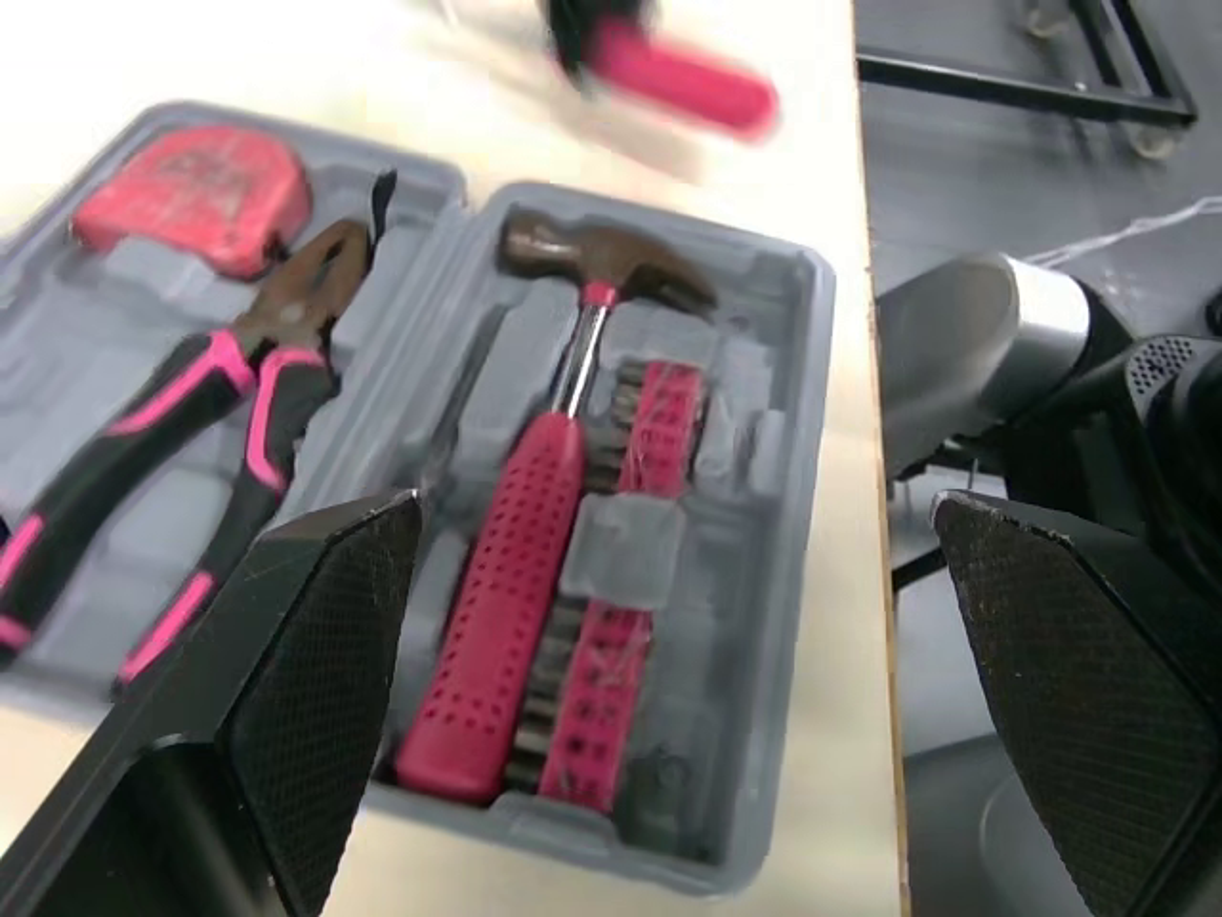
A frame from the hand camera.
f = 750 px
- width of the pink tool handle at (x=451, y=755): 0.8 inches
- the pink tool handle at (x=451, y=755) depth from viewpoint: 6.3 inches
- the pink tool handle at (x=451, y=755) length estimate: 3.9 inches
